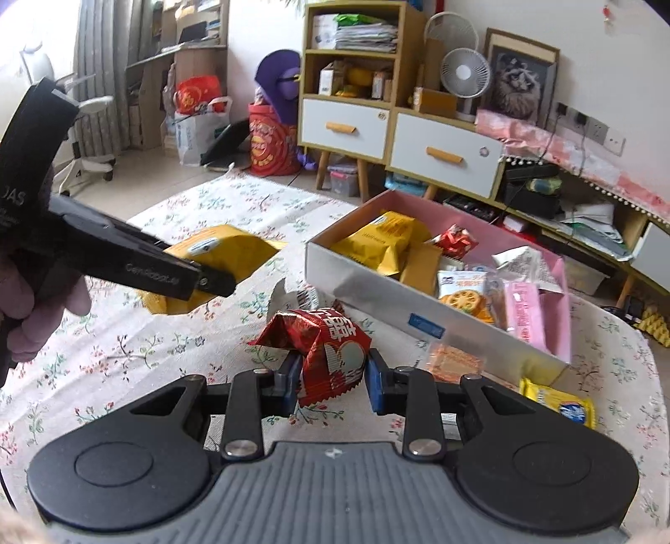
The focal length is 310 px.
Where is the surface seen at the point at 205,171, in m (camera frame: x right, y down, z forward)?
(-0.663, -0.593, 1.457)

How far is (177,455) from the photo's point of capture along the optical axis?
49mm

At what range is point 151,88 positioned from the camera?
1.58m

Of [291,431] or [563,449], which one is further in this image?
[291,431]

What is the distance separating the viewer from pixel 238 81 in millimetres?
1454

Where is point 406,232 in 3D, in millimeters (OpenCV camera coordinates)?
(79, -55, 322)

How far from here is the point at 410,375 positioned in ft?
0.31

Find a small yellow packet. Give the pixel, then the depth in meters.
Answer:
(559, 401), 0.184 meters

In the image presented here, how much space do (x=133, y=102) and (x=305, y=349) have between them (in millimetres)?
2542

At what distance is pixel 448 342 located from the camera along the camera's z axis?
0.790 ft

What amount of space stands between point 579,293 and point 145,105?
269.1 centimetres

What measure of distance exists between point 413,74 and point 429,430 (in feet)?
3.84

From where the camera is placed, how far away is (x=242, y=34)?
49.73 inches

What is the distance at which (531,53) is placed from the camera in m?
0.70

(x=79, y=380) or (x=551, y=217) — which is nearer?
(x=79, y=380)

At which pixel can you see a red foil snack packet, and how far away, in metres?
[330,351], 0.126 metres

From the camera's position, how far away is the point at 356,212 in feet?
1.12

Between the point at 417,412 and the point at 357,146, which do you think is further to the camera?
the point at 357,146

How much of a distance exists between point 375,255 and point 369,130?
871mm

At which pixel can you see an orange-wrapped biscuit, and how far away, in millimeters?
(456, 362), 217 millimeters
